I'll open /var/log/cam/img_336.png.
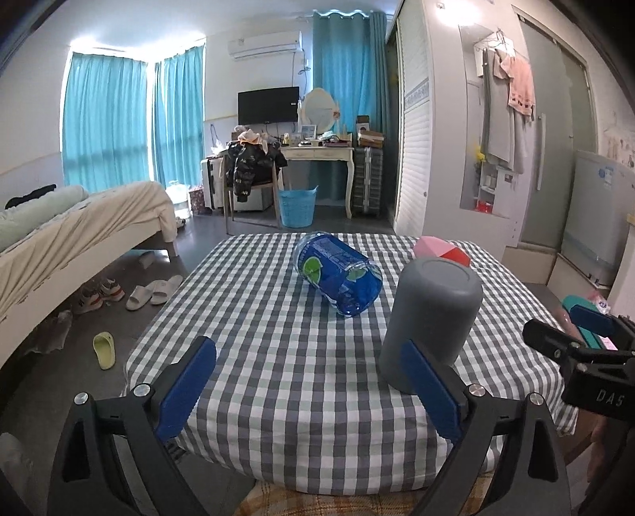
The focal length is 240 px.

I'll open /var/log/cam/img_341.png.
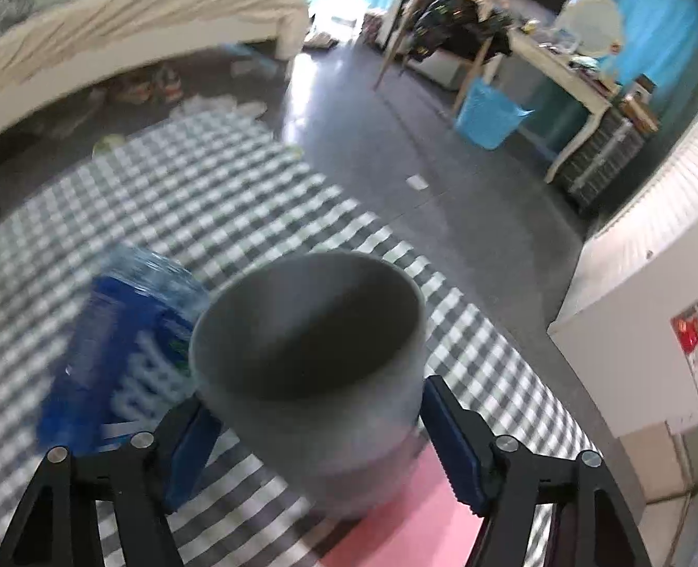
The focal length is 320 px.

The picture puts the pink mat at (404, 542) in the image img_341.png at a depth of 0.11m.
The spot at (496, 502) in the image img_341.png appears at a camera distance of 0.05m.
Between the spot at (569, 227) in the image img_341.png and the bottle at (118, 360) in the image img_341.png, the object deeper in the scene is the spot at (569, 227) in the image img_341.png.
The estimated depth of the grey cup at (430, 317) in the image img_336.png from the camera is 0.14m.
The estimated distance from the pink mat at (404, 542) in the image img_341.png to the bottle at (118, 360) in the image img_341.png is 0.14m.
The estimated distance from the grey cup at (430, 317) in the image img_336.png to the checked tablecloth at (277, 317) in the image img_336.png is 0.17m.
